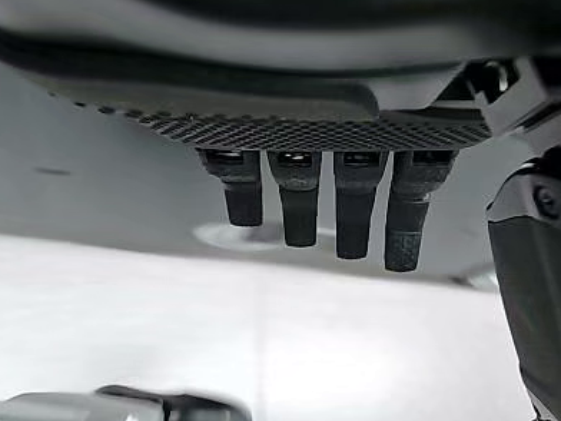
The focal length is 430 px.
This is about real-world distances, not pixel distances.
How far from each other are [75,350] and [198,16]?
577mm

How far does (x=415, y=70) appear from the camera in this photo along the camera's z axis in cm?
6.2

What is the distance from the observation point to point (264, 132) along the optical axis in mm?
96

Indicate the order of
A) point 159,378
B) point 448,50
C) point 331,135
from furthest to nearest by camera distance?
point 159,378
point 331,135
point 448,50

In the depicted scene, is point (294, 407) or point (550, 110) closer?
point (550, 110)

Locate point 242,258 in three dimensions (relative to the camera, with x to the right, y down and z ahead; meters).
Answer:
(-0.055, 0.070, 0.641)

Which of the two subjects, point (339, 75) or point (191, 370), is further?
point (191, 370)

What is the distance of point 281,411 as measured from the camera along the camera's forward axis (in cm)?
58.2

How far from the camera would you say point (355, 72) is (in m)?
0.06

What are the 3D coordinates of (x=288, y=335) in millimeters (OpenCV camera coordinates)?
(12, 187, 633)

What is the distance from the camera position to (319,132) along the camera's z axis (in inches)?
3.66

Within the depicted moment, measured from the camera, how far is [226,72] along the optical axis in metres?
0.07

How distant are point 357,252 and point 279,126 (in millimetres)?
108

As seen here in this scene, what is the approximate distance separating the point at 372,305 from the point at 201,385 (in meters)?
0.31

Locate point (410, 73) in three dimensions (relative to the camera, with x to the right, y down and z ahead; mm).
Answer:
(18, -19, 63)

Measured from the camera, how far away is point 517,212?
8.0 cm

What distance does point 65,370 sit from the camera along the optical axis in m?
0.53

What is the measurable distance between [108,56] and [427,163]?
9.4cm

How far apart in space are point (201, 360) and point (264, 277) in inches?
6.06

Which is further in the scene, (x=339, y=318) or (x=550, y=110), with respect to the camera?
(x=339, y=318)

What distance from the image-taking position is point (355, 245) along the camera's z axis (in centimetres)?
18.5

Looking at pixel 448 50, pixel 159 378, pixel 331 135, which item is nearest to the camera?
pixel 448 50

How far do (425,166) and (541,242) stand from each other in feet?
0.19
